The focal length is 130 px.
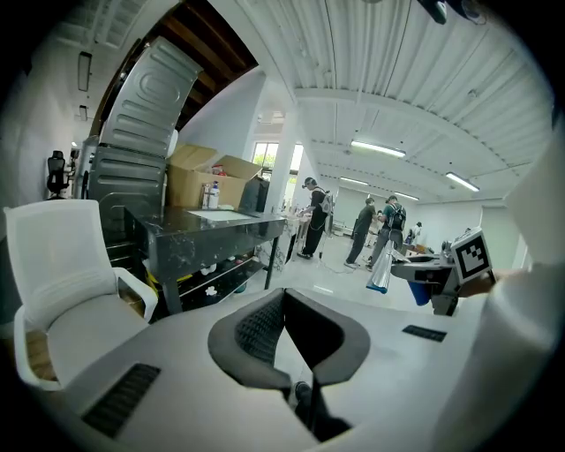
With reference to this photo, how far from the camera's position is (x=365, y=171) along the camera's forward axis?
4732 millimetres

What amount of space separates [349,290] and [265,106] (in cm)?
371.5

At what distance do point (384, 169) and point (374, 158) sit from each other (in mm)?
882

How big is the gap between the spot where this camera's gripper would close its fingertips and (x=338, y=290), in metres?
2.139

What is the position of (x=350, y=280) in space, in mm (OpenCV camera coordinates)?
(1232, 1002, 2198)

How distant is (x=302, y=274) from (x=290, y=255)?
40.2 centimetres

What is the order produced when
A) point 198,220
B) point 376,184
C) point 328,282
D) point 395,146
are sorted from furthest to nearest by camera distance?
point 376,184
point 395,146
point 328,282
point 198,220

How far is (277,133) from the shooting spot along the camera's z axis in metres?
3.211

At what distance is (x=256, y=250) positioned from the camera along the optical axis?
1.940 m

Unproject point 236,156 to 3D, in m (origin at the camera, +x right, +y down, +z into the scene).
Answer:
(-0.581, -0.865, 1.511)

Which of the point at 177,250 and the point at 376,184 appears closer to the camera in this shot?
the point at 177,250

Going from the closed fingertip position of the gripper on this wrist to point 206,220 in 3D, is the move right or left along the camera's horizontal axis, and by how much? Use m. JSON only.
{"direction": "left", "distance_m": 0.360}

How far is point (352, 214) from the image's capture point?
507.7 cm

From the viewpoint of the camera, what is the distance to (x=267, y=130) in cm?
311.2

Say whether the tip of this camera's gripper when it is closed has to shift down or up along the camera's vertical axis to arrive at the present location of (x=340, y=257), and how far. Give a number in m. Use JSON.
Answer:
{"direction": "down", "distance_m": 0.771}

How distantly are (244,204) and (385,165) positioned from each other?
4728 mm

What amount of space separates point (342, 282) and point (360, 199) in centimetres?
405.3

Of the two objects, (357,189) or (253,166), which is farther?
(357,189)

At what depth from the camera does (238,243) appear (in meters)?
0.647

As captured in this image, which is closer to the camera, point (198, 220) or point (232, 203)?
point (198, 220)

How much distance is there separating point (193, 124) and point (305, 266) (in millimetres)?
3302

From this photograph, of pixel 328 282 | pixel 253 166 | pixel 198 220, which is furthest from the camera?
pixel 328 282

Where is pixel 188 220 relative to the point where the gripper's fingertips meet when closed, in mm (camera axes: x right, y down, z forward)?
(-413, -77, 396)

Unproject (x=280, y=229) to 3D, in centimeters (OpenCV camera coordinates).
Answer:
(-2.1, 3.7, 114.6)

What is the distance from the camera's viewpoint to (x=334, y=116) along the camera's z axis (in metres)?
2.241

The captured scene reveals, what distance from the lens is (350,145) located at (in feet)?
10.505

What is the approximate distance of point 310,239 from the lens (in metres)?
2.779
